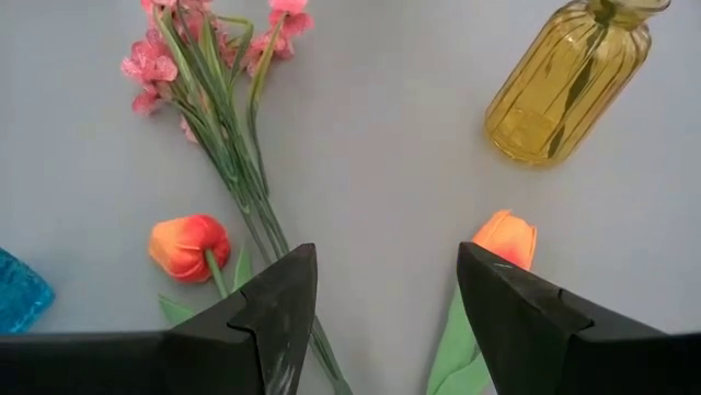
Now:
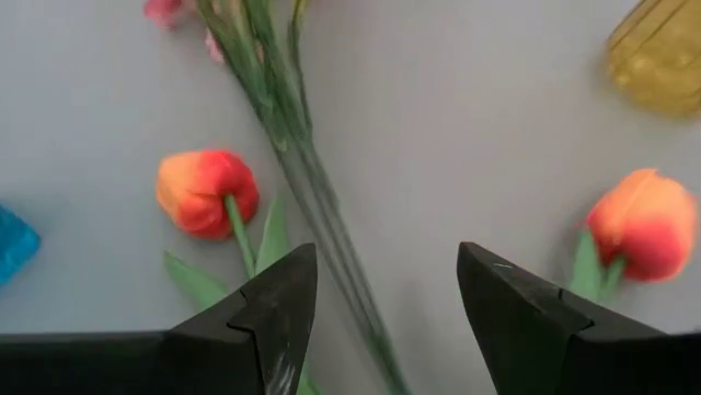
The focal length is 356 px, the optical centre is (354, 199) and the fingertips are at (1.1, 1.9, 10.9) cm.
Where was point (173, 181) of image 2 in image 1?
[164, 241]
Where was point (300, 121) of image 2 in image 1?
[260, 187]
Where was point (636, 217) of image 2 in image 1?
[494, 246]
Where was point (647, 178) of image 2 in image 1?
[502, 217]
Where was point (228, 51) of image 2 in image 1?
[201, 135]
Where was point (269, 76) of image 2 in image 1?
[234, 155]
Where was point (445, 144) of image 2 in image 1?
[369, 198]
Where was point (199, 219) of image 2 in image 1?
[186, 268]
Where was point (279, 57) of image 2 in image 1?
[241, 139]
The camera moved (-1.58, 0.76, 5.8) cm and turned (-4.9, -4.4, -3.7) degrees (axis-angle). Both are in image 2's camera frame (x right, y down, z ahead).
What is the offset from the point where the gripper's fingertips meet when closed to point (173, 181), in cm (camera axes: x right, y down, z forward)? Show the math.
Match in image 1: (164, 241)
Lens distortion: small
Without the rotation = (164, 241) rotated by (4.9, 4.4, 3.7) degrees = (197, 198)
Parallax in x = 197 - 173 = 24 px
Pixels from centre = 197 - 354 = -157 px
Depth = (focal length · move right - pixels from centre · move ahead) / parallax = (356 · (-1.58) - (-157) · 5.8) / 24 = (-562.48 - (-910.6)) / 24 = 348.12 / 24 = 14.5 cm
Right of the camera = (x - centre x) · depth / focal length = (173 - 354) · 14.5 / 356 = -7.4 cm
Down from the camera = (y - centre y) · depth / focal length = (181 - 199) · 14.5 / 356 = -0.7 cm
Offset = (right, down, depth) - fingertips = (-7.4, -0.7, 14.5) - (1.1, 1.9, 10.9) = (-8.5, -2.6, 3.6) cm
Between the fingers? no
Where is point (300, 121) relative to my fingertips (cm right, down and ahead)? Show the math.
Match in image 1: (260, 187)
Lens distortion: small
Without the rotation = (260, 187) rotated by (4.9, 4.4, 3.7) degrees = (290, 152)
Parallax in y = 152 - 121 = 31 px
Pixels from centre = 152 - 199 = -47 px
Depth = (focal length · move down - pixels from centre · move ahead) / parallax = (356 · 0.76 - (-47) · 5.8) / 31 = (270.56 - (-272.6)) / 31 = 543.16 / 31 = 17.5 cm
Right of the camera = (x - centre x) · depth / focal length = (300 - 354) · 17.5 / 356 = -2.7 cm
Down from the camera = (y - centre y) · depth / focal length = (121 - 199) · 17.5 / 356 = -3.8 cm
Offset = (right, down, depth) - fingertips = (-2.7, -3.8, 17.5) - (1.1, 1.9, 10.9) = (-3.8, -5.7, 6.6) cm
Between the fingers? no
